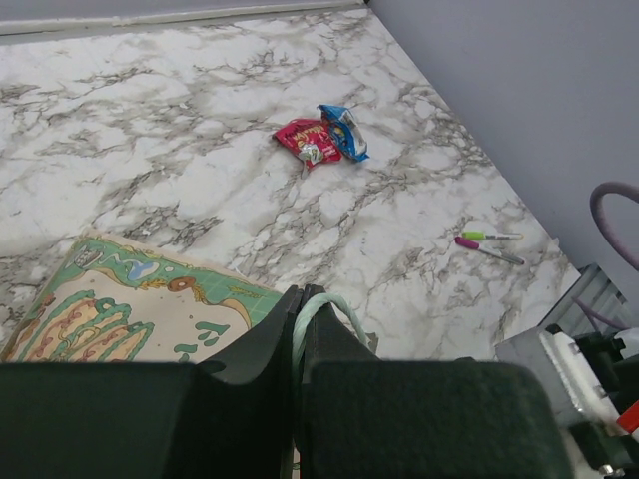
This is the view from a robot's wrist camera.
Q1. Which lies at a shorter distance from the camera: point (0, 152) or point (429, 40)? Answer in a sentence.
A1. Point (0, 152) is the nearer one.

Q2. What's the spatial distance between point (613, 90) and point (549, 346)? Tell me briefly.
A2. Just about 0.657 m.

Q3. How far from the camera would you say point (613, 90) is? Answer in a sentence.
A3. The depth is 0.625 m.

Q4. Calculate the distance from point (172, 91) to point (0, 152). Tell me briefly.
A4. About 0.221 m apart.

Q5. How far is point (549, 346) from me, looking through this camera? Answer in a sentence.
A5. That's 0.169 m.

